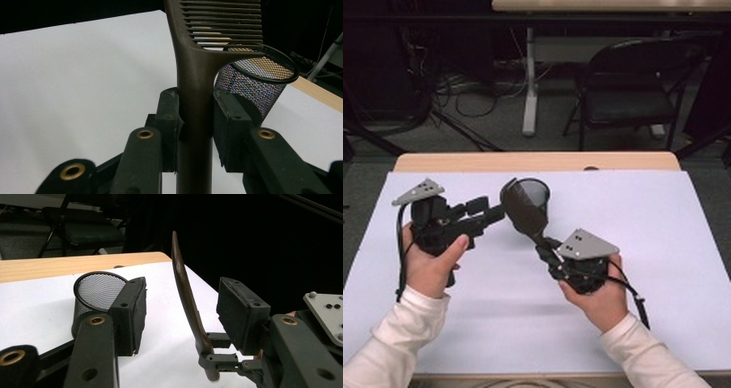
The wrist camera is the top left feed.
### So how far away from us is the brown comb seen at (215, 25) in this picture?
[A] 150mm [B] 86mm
[B]

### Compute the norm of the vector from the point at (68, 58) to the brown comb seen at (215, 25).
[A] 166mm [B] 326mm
[B]

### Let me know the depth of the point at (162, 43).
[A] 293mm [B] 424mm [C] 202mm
[B]

